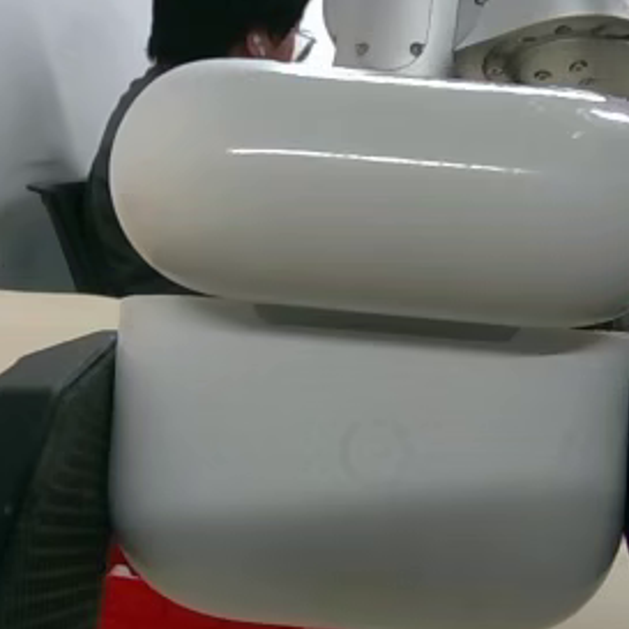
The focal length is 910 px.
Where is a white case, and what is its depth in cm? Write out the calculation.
Pixel: (367, 464)
Endpoints: (111, 451), (626, 495)
Apparent size = √((626 - 111)² + (495 - 451)²) = 517 px
Real size ≈ 4.9 cm
Distance from the camera = focal length × real size / apparent size = 910 × 4.9 / 517 = 8.6 cm
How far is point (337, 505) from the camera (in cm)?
8.2
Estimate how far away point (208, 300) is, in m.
0.089
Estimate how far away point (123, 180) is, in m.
0.084
